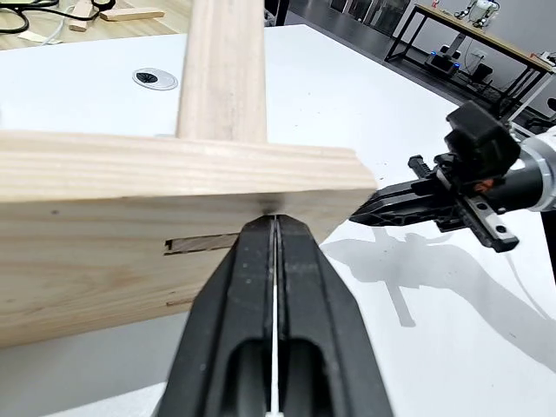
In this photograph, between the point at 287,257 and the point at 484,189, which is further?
the point at 484,189

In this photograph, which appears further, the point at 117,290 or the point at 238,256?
the point at 117,290

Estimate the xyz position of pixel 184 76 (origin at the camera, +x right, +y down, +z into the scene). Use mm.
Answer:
(-45, -68, 129)

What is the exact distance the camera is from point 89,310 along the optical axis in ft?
0.43

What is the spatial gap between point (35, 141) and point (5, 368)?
0.14 metres

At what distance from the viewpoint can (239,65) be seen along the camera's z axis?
13.0 cm

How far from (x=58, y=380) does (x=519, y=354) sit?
0.36m

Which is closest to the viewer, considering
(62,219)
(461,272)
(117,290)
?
(62,219)

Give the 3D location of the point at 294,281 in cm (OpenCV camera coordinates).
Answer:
(0.4, 1.6, 6.3)

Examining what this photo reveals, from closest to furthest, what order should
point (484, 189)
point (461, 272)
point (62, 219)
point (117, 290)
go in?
point (62, 219)
point (117, 290)
point (484, 189)
point (461, 272)

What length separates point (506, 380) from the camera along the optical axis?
0.22m

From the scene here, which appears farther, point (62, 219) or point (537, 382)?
point (537, 382)

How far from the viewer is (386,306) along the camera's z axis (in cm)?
23.5

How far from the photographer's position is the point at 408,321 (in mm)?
231

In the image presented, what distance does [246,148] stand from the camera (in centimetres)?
9.2

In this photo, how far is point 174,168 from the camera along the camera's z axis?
7.8 centimetres

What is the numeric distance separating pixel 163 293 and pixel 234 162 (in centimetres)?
8.9

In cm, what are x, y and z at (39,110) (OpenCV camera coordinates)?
(-23.7, -10.5, 26.0)

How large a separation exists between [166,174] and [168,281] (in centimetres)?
6.8

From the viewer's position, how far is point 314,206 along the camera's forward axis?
10.3cm

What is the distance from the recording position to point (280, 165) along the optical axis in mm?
94
